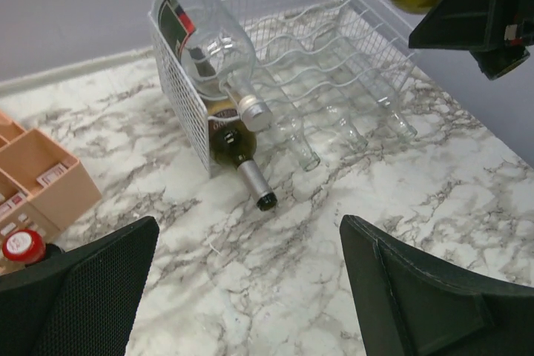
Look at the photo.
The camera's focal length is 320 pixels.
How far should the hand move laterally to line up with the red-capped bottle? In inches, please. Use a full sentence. Laterally, the red-capped bottle lies away from the gripper tips by 9.5 inches left.
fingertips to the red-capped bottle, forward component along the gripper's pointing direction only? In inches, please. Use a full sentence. For the fingertips to be even with the red-capped bottle, the arm must advance 3.2 inches.
